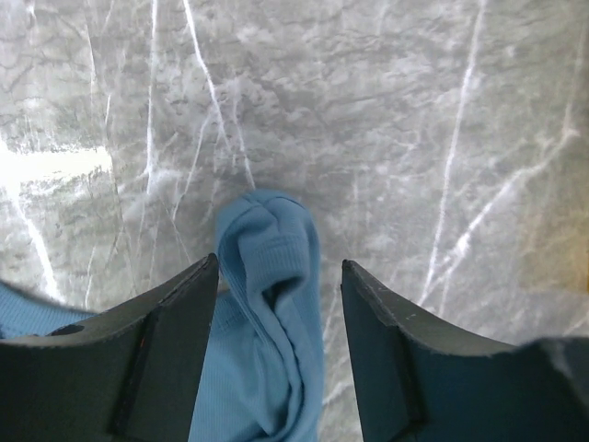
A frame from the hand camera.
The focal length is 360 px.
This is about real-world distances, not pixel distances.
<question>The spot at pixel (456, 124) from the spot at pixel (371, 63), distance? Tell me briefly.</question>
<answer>Somewhere around 80 mm.</answer>
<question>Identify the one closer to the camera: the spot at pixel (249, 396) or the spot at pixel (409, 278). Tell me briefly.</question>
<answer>It looks like the spot at pixel (249, 396) is nearer.</answer>
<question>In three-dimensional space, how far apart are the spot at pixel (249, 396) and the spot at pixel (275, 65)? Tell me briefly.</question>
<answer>My estimate is 187 mm.</answer>
